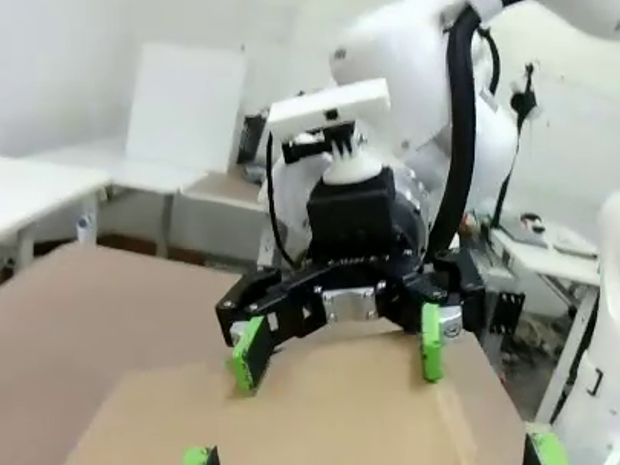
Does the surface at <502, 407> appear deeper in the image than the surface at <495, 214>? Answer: no
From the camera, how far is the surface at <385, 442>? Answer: 0.2 m
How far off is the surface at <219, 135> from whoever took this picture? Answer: 2.0 m
